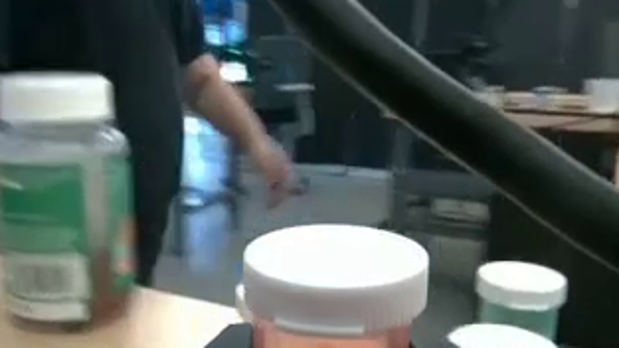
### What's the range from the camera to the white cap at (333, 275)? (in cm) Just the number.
8.9

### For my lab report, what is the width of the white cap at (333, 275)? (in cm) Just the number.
2.6

